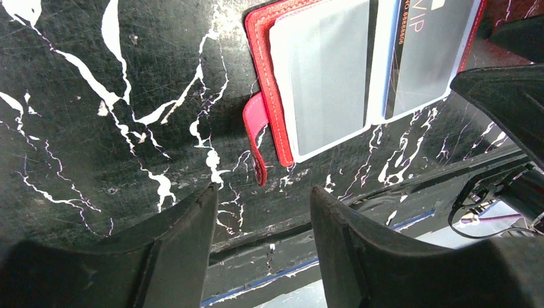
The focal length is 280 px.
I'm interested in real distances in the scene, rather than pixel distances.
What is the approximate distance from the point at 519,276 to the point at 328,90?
0.140 meters

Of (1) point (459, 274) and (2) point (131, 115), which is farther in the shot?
(2) point (131, 115)

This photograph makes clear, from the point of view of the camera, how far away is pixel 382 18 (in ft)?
0.478

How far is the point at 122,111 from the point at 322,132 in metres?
0.116

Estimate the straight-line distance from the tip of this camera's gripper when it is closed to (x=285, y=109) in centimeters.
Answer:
4.7

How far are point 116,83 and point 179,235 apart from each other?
0.259ft

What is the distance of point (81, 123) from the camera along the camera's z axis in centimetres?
12.8

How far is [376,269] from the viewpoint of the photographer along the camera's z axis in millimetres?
62

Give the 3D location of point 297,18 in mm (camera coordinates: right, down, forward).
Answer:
(14, -64, 129)

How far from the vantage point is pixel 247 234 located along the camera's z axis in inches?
9.44

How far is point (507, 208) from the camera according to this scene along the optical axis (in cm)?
52.0

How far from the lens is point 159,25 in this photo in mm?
116

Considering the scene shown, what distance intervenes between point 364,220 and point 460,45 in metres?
0.165

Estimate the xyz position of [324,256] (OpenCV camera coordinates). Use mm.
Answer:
(24, 40, 112)

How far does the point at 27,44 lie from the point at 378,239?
14.0 cm

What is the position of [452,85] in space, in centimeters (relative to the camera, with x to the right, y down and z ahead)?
(12.1, -4.7, 17.9)

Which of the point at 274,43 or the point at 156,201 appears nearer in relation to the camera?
the point at 274,43

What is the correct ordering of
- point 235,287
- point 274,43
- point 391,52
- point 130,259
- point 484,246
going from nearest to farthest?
point 484,246, point 130,259, point 274,43, point 391,52, point 235,287

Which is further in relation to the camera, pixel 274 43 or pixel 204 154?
pixel 204 154

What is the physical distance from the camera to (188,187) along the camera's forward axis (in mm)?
179

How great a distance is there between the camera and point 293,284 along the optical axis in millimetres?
344

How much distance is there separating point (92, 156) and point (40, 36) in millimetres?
58

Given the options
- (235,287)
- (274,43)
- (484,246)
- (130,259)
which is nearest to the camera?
(484,246)

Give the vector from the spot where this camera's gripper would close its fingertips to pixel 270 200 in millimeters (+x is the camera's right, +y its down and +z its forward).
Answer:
(5, 17, 72)

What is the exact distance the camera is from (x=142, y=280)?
62mm

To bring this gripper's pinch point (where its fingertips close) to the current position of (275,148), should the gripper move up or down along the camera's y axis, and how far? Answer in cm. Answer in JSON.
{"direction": "up", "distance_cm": 2.3}

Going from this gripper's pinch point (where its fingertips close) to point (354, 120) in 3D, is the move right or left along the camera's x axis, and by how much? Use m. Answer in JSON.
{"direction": "right", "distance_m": 0.061}
